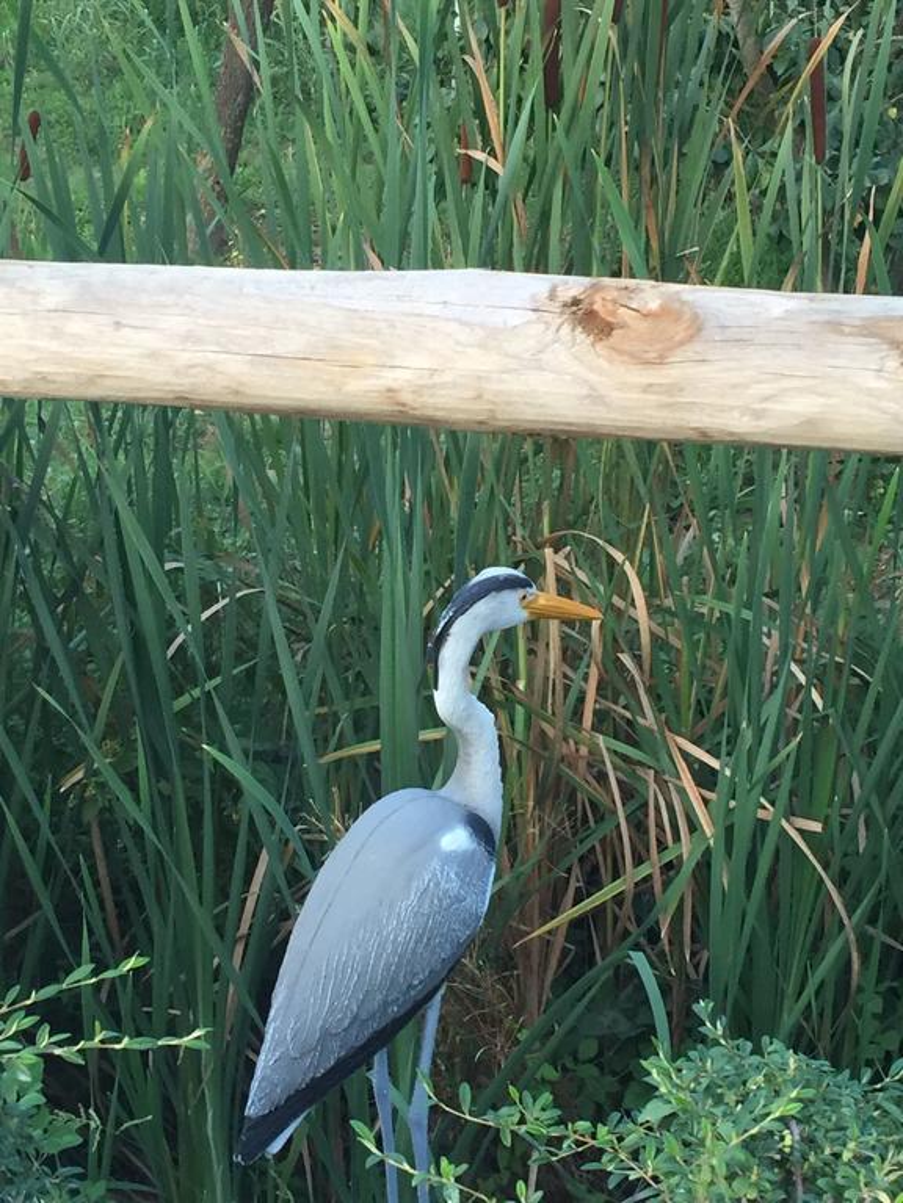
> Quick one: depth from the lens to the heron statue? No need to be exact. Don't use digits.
Two hundred forty centimetres.
